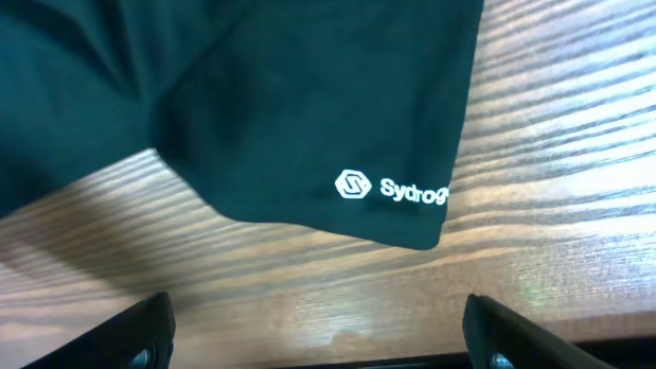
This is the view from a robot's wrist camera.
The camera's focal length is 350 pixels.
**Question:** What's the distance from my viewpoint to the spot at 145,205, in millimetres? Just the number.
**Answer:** 253

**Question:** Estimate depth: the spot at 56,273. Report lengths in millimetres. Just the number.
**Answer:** 323

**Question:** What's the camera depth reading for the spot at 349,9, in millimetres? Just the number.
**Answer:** 161

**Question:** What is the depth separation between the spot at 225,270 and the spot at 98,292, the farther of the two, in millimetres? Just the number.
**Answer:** 55

